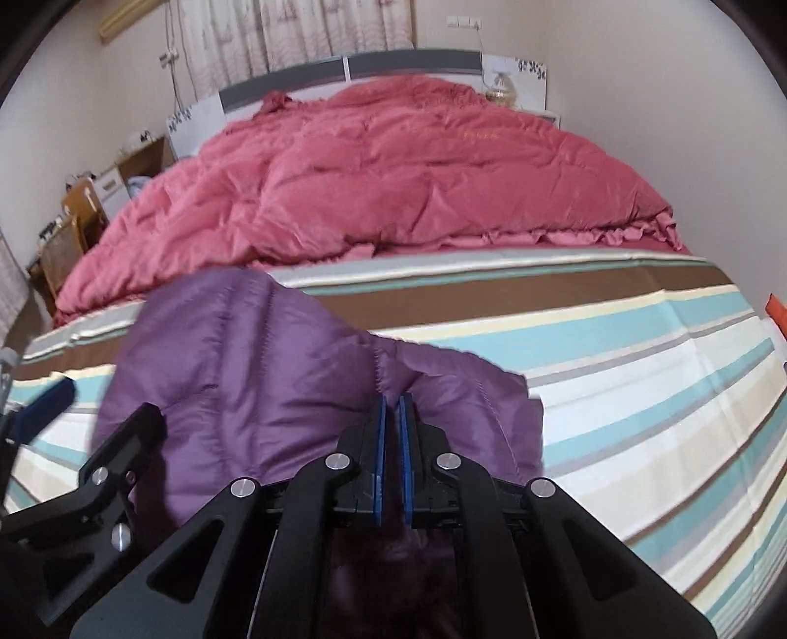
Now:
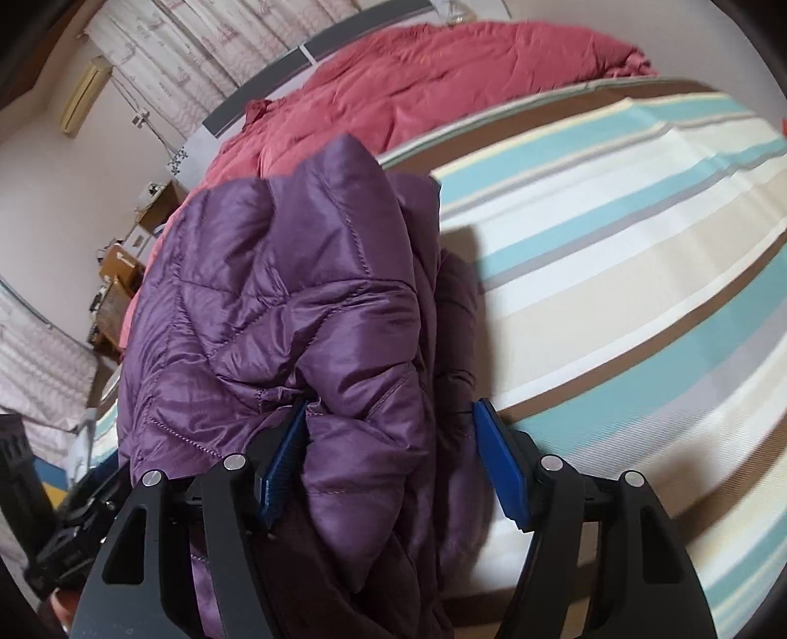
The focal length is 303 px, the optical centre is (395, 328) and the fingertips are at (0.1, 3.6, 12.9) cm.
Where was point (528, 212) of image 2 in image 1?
[570, 410]
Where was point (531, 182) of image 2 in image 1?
[574, 376]
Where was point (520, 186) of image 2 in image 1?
[565, 377]
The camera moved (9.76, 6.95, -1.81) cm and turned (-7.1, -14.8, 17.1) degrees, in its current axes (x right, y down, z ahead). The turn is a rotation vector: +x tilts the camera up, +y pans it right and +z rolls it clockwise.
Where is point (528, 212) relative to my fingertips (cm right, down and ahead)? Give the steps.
Match in image 1: (570, 410)
Lens distortion: too large to triangulate
Estimated depth ≈ 17.6 cm
Right of the camera ≈ 8.8 cm
Down from the camera ≈ -7.7 cm
From the fingertips = (right, down, depth) − fingertips = (8.8, -7.7, 17.6) − (0.1, 3.6, 12.9) = (8.7, -11.3, 4.7) cm
Between the fingers? no
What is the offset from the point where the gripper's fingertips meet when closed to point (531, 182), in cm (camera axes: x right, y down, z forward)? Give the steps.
Match in image 1: (574, 376)
Lens distortion: too large to triangulate
Estimated depth ≈ 18.7 cm
Right of the camera ≈ 10.0 cm
Down from the camera ≈ -10.7 cm
From the fingertips = (right, down, depth) − fingertips = (10.0, -10.7, 18.7) − (0.1, 3.6, 12.9) = (9.9, -14.3, 5.8) cm
Between the fingers? no
